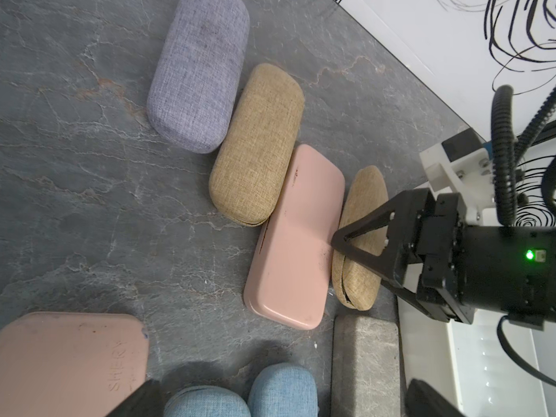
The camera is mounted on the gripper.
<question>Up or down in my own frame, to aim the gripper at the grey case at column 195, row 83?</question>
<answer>Up.</answer>
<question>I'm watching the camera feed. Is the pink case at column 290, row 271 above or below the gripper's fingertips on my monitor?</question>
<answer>Above.</answer>
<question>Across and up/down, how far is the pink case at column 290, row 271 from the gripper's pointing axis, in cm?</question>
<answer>0.3 cm to the right, 3.6 cm down.</answer>
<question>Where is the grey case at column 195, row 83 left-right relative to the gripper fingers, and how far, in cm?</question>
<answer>6.8 cm to the left.</answer>
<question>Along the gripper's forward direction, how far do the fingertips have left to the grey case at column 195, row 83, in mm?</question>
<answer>165 mm.</answer>
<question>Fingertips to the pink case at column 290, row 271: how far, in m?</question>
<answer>0.130 m.</answer>
